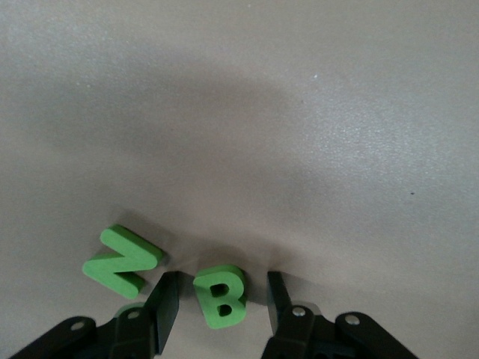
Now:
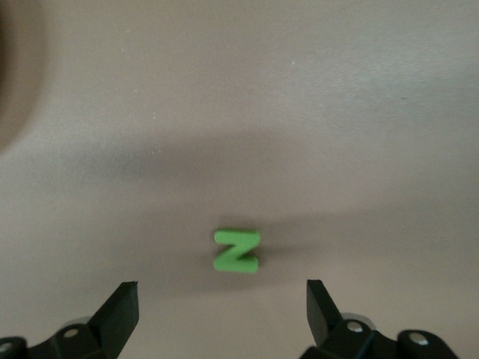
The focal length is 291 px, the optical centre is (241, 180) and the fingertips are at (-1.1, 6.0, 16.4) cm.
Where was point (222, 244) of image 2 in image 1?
[108, 247]
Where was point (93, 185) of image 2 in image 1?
out of view
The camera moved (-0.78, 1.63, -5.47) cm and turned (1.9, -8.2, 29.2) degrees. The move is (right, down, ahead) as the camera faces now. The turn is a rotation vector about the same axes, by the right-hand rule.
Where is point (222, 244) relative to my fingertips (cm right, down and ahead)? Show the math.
Same point in image 1: (108, 247)
Lens distortion: small
Corrected for the turn = (108, 247) rotated by (-1.9, 8.2, -29.2) degrees = (202, 298)
Shift in y = 298 − 244 = 54 px
Pixels from centre = 298 − 180 = 118 px
Depth = (focal length × move down − pixels from centre × move ahead) / shift = (291 × 1.63 − 118 × (-5.47)) / 54 = (474.33 − (-645.46)) / 54 = 1119.79 / 54 = 20.7 cm
Right of the camera = (x − centre x) × depth / focal length = (222 − 241) × 20.7 / 291 = -1.4 cm
Down from the camera = (y − centre y) × depth / focal length = (244 − 180) × 20.7 / 291 = 4.6 cm
Offset = (right, down, depth) − fingertips = (-1.4, 4.6, 20.7) − (-1.1, 6.0, 16.4) = (-0.3, -1.4, 4.3) cm
Between the fingers? no
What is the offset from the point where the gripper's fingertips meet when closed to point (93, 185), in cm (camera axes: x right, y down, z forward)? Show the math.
Same point in image 1: out of view, so can't triangulate
Depth by eye ≈ 20.8 cm
Right of the camera = (x − centre x) × depth / focal length = (93 − 241) × 20.8 / 291 = -10.6 cm
Down from the camera = (y − centre y) × depth / focal length = (185 − 180) × 20.8 / 291 = 0.4 cm
Offset = (right, down, depth) − fingertips = (-10.6, 0.4, 20.8) − (-1.1, 6.0, 16.4) = (-9.5, -5.6, 4.4) cm
Between the fingers? no
